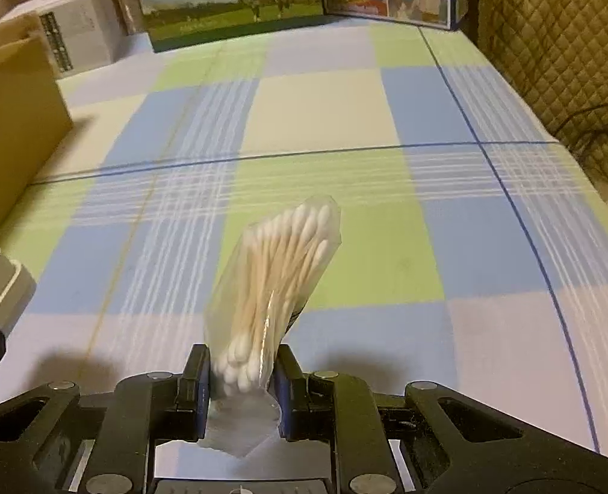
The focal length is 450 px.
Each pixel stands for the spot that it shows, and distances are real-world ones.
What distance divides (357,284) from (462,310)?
0.07 m

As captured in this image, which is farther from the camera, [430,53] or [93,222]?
[430,53]

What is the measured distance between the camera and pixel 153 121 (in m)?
0.47

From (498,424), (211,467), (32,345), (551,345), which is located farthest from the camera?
(32,345)

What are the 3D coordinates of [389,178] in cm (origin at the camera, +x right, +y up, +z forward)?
(7.0, 5.5, 35.9)

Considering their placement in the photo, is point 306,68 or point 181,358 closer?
point 181,358

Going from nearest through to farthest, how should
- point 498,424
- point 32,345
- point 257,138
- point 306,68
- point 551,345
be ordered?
point 498,424 → point 551,345 → point 32,345 → point 257,138 → point 306,68

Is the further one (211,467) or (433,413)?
(211,467)

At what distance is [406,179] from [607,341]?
7.89 inches

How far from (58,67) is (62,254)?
17.89 inches

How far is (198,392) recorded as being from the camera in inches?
3.69

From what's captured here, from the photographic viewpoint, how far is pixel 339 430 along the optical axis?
7.3 centimetres

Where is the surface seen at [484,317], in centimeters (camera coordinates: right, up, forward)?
(11.2, -4.2, 25.8)

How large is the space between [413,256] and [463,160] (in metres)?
0.13

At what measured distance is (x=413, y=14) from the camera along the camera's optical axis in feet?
1.97

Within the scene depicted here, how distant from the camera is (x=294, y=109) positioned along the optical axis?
0.45 metres

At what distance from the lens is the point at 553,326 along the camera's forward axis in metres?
0.25

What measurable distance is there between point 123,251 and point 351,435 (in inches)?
11.53

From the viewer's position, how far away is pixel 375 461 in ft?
0.21

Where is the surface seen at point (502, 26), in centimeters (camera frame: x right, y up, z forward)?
(35.3, 37.2, 65.2)

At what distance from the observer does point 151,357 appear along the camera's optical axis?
0.26 meters

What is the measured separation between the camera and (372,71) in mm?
506

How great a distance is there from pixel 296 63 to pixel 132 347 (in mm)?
418
